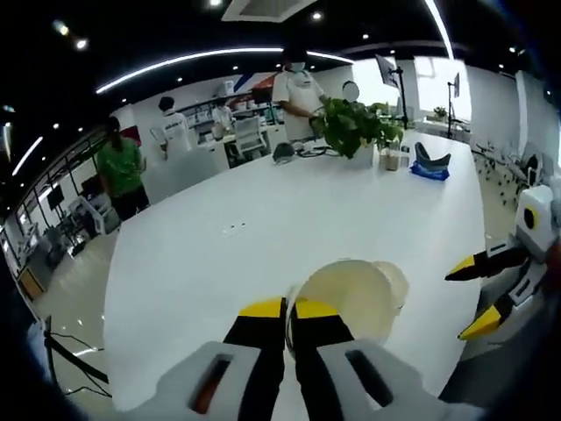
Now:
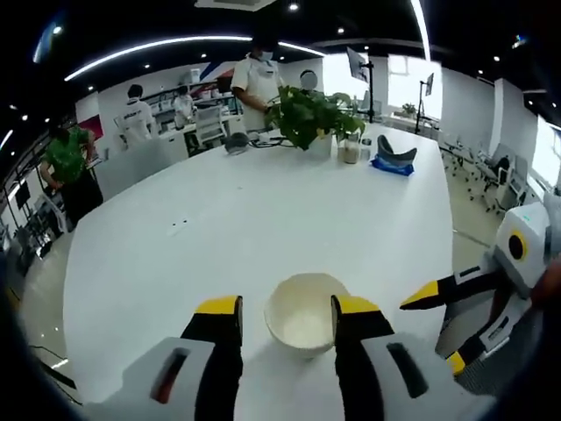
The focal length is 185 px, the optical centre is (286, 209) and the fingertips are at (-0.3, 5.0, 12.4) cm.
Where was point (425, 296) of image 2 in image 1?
[465, 266]
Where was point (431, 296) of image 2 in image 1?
[469, 266]
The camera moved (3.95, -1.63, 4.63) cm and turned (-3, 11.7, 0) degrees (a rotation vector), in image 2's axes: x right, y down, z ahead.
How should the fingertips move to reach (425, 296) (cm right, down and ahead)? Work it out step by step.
In image 1: (465, 266)
Lens distortion: too large to triangulate
Estimated depth ≈ 14.6 cm
Right of the camera ≈ 15.6 cm
Down from the camera ≈ 9.6 cm
Offset = (right, down, depth) − fingertips = (15.6, 9.6, 14.6) − (-0.3, 5.0, 12.4) = (15.9, 4.6, 2.2) cm
Is that point where the fingertips would close? no
